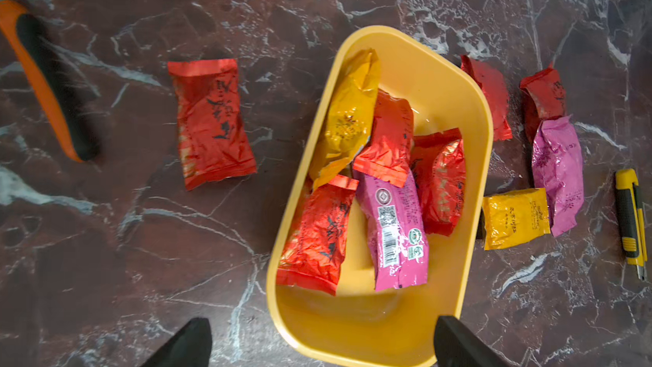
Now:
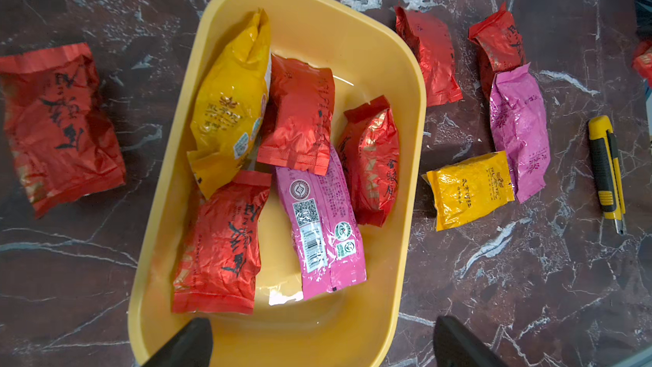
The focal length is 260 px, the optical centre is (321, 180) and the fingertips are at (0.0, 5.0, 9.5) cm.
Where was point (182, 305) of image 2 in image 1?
[282, 279]
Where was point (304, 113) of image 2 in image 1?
[393, 134]
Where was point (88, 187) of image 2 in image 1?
[226, 171]
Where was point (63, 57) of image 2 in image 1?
[217, 67]
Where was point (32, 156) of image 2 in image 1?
[194, 141]
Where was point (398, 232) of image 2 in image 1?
[464, 243]
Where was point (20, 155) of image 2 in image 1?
[186, 139]
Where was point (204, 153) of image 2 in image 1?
[338, 156]
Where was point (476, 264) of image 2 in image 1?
[511, 287]
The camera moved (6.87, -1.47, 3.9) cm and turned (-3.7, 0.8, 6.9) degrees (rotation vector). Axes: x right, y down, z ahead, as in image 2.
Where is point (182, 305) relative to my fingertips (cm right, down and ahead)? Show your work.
Match in image 1: (282, 279)
Lens distortion: small
Without the rotation = (282, 279) rotated by (3.7, -0.8, -6.9) degrees = (290, 264)
Parallax in x = 290 − 182 = 108 px
Pixels from centre = 290 − 321 = -31 px
Depth = (focal length × move right − pixels from centre × move ahead) ÷ parallax = (260 × 6.87 − (-31) × 3.9) ÷ 108 = (1786.2 − (-120.9)) ÷ 108 = 1907.1 ÷ 108 = 17.7 cm
Right of the camera ≈ -9.5 cm
Down from the camera ≈ 8.0 cm
From the fingertips = (right, down, depth) − fingertips = (-9.5, 8.0, 17.7) − (0.0, 5.0, 9.5) = (-9.5, 3.0, 8.2) cm
Would the fingertips close on that exact spot? no
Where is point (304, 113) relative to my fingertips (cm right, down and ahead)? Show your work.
Match in image 1: (393, 134)
Lens distortion: small
Without the rotation = (393, 134) rotated by (3.7, -0.8, -6.9) degrees = (383, 108)
Parallax in x = 383 − 304 = 79 px
Pixels from centre = 383 − 321 = 62 px
Depth = (focal length × move right − pixels from centre × move ahead) ÷ parallax = (260 × 6.87 − 62 × 3.9) ÷ 79 = (1786.2 − 241.8) ÷ 79 = 1544.4 ÷ 79 = 19.5 cm
Right of the camera ≈ -1.3 cm
Down from the camera ≈ -4.7 cm
From the fingertips = (right, down, depth) − fingertips = (-1.3, -4.7, 19.5) − (0.0, 5.0, 9.5) = (-1.3, -9.7, 10.0) cm
Would the fingertips close on that exact spot? no
